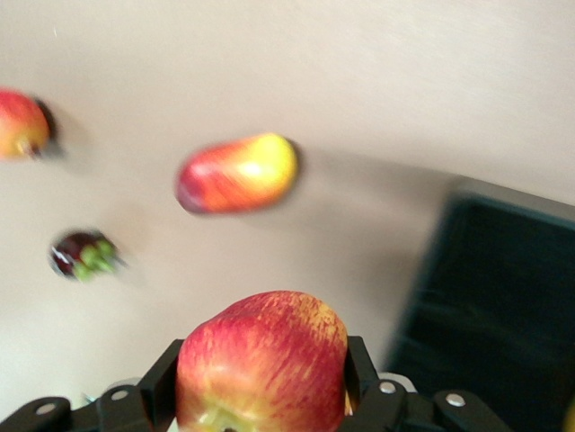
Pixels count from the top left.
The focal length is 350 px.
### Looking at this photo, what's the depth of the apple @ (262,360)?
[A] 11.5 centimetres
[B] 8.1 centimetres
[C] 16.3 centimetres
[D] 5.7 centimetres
A

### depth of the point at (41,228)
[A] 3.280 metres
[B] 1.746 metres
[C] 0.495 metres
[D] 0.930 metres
C

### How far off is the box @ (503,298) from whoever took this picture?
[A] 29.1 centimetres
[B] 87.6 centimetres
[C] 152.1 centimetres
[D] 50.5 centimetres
A

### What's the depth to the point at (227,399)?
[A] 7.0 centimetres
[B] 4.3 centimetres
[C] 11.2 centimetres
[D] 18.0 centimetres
C

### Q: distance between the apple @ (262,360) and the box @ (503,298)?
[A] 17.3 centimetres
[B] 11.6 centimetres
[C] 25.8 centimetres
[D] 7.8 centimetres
C

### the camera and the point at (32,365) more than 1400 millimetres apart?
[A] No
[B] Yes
A

